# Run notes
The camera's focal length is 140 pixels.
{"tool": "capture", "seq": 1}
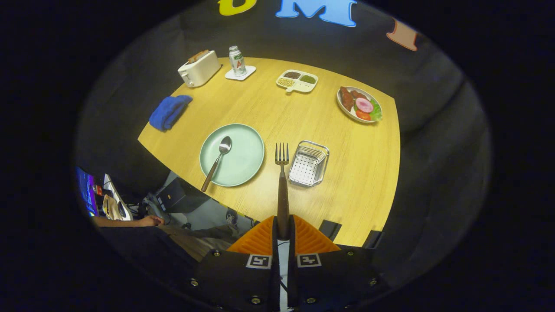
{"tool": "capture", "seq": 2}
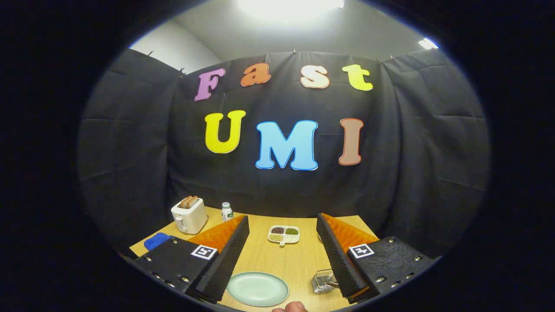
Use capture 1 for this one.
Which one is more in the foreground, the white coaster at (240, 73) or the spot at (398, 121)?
the spot at (398, 121)

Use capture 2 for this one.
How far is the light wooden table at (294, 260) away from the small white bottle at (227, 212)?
around 407 mm

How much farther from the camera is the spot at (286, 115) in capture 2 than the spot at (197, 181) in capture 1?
378 mm

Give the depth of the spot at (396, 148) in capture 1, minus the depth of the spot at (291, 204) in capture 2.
-418 mm

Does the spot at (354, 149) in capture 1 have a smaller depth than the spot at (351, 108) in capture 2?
yep

